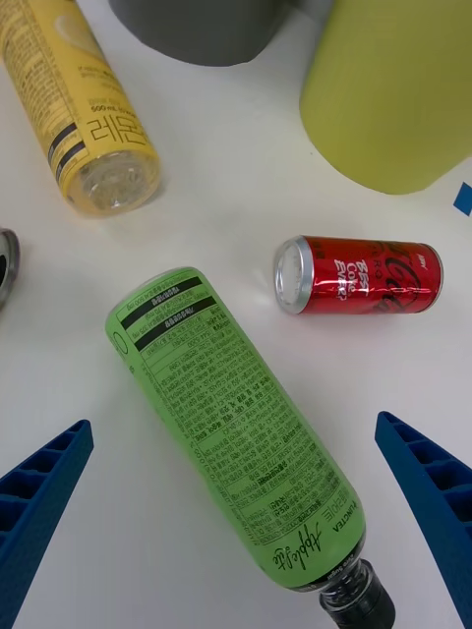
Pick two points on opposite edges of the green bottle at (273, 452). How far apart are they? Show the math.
Physical span: about 5.9 cm
Edges: (211, 494), (310, 428)
Span in the image = sqrt((310 - 211)^2 + (494 - 428)^2) = 119 px
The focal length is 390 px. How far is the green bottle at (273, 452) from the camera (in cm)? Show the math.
Distance from the camera = focal length * physical span / span in the image = 390 * 5.9 / 119 = 19.3 cm
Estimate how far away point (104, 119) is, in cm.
21.5
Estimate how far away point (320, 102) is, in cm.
31.7
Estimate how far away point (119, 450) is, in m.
0.219
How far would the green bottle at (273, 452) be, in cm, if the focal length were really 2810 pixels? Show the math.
Distance from the camera = focal length * physical span / span in the image = 2810 * 5.9 / 119 = 139.3 cm
